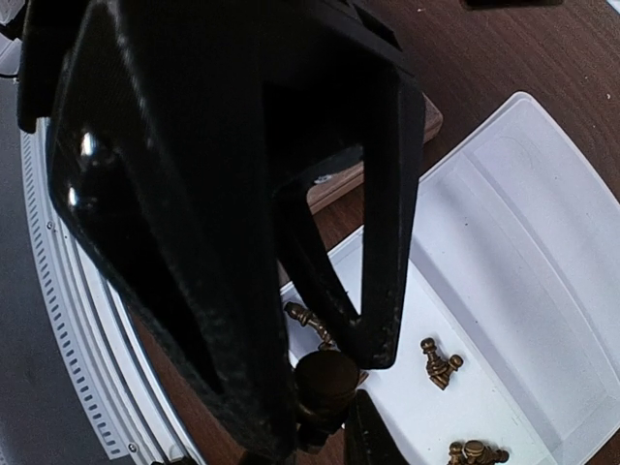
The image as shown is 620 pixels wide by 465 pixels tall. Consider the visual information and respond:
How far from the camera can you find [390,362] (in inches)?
3.28

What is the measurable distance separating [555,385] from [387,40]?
281 millimetres

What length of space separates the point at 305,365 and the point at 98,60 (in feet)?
0.253

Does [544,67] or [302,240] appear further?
[544,67]

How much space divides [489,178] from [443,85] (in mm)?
95

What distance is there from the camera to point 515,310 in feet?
0.718

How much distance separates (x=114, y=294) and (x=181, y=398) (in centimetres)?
12.3

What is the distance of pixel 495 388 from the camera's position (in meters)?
0.211

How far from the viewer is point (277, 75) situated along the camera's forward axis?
63 mm

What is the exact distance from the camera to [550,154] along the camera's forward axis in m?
0.221

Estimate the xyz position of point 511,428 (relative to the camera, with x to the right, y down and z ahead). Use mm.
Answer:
(161, 163, 202)

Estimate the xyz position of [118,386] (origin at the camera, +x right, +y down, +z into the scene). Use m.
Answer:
(-0.200, 0.159, 0.268)

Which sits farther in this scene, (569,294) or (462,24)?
(462,24)

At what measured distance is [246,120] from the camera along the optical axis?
0.039 m

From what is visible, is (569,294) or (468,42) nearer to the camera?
(569,294)

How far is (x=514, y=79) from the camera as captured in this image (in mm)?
251

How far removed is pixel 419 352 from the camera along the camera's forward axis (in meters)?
0.228

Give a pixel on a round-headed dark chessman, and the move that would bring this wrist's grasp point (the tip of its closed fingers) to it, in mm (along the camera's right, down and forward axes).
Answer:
[325, 380], offset (1, -17, -16)
